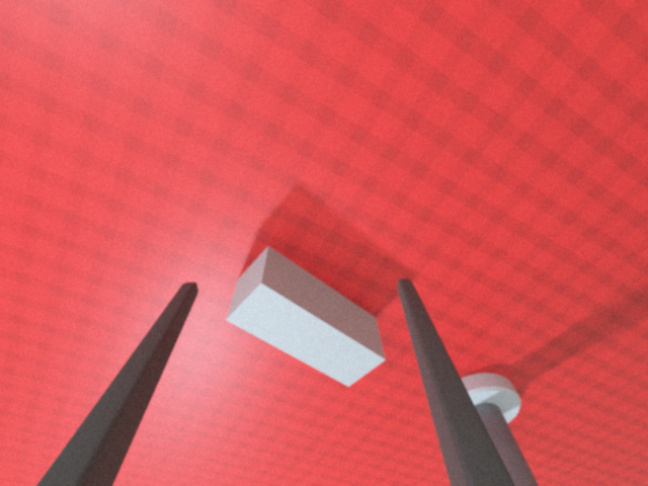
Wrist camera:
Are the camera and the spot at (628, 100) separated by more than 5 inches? Yes.
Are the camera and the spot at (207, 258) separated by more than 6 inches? Yes.
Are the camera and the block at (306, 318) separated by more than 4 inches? Yes.
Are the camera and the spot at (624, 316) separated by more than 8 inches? Yes.
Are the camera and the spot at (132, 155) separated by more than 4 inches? Yes.
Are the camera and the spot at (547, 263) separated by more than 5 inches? Yes.
